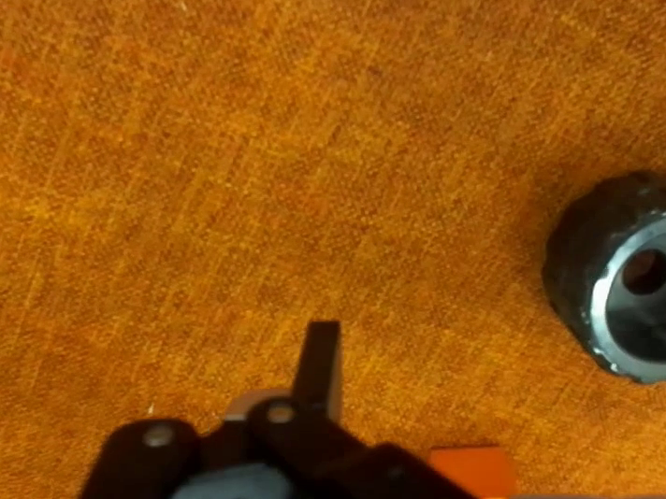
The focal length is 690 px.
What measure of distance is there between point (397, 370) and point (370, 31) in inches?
4.24

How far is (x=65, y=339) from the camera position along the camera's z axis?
8.69 inches

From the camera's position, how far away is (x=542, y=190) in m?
0.205

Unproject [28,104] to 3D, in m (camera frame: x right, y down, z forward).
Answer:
(-0.081, -0.039, 0.196)

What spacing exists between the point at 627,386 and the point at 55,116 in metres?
0.198

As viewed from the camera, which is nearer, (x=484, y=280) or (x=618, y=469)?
(x=484, y=280)

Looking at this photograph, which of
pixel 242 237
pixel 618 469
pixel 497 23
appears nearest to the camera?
pixel 497 23

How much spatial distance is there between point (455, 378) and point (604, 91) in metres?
0.104

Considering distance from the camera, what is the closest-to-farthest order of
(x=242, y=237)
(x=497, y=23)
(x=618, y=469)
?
(x=497, y=23)
(x=242, y=237)
(x=618, y=469)

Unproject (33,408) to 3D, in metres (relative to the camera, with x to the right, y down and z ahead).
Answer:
(-0.095, 0.051, 0.229)

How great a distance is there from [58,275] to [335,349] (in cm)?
10.9

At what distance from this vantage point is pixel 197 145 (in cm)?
20.1

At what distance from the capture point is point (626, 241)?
17.7 cm

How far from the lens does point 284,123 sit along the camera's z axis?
199 mm

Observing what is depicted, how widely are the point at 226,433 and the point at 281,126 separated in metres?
0.104

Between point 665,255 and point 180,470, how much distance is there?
157mm

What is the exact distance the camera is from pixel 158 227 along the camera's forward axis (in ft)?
0.685

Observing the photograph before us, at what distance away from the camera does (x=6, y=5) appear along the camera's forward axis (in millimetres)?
187

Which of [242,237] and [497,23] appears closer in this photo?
[497,23]

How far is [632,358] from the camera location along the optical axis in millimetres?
190

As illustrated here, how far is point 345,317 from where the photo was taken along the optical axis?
0.220 m

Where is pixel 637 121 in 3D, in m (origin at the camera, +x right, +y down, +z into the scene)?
(0.091, -0.039, 0.198)

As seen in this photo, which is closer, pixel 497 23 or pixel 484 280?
pixel 497 23
